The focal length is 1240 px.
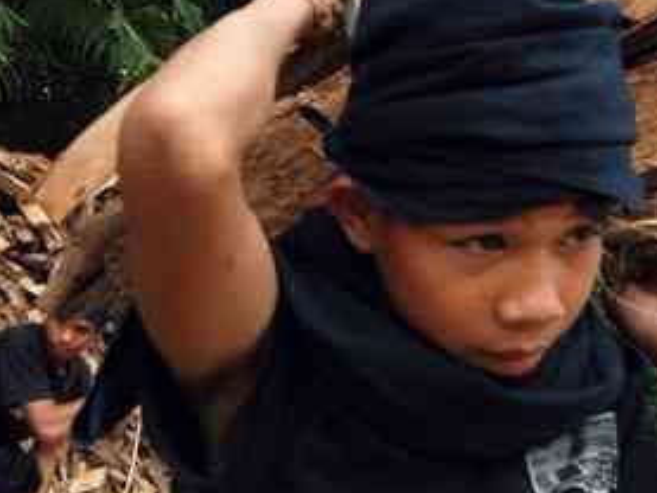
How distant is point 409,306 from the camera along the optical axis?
138cm

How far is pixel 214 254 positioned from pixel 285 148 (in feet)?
1.52

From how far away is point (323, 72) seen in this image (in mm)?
1681

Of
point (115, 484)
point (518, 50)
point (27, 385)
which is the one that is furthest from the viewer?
point (115, 484)

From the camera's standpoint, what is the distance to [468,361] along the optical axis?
4.54ft

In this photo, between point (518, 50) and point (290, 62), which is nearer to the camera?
point (518, 50)

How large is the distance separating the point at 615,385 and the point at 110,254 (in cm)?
78

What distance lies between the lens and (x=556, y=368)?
4.80 feet

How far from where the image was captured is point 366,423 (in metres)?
1.40

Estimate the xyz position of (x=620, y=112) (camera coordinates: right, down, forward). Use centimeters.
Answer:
(31, -14, 130)

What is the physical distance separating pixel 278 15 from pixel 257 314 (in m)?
0.33

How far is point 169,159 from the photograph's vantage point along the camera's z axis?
3.95ft

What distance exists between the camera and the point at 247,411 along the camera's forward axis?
1.42 metres

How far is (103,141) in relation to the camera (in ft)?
6.78

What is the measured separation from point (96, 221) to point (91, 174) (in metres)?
0.18

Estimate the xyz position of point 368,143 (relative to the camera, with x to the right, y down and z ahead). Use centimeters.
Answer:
(4, -11, 131)

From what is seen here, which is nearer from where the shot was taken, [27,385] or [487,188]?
[487,188]

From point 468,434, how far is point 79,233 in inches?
31.1

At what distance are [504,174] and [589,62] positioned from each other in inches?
6.0

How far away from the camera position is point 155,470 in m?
8.78

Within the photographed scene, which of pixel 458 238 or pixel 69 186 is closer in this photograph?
pixel 458 238

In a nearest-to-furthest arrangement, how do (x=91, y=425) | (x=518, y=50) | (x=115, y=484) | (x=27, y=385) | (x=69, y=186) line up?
(x=518, y=50) → (x=91, y=425) → (x=69, y=186) → (x=27, y=385) → (x=115, y=484)

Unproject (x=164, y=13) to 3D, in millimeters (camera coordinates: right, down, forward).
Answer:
(-1577, -2257, 12137)
